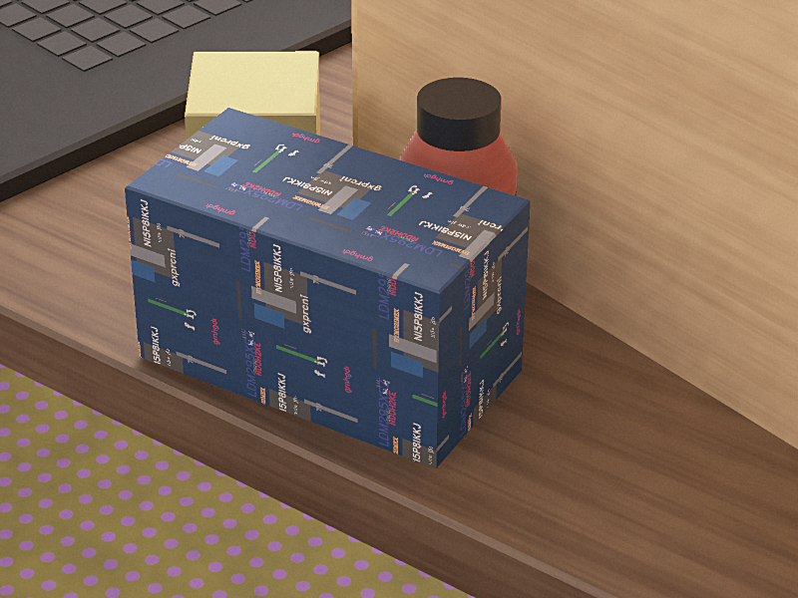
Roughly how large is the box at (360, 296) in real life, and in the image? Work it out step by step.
True size ≈ 14.7 cm
Endpoints: (128, 224), (521, 346)
Size in pixels = √((521 - 128)² + (346 - 224)²) = 412 px
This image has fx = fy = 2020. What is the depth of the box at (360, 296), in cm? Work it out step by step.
Distance = focal length · true size / size in pixels = 2020 · 14.7 / 412 = 72.1 cm
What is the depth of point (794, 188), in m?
0.656
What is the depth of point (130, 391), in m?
0.745
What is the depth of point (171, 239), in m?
0.703
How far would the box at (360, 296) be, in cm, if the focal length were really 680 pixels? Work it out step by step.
Distance = focal length · true size / size in pixels = 680 · 14.7 / 412 = 24.3 cm
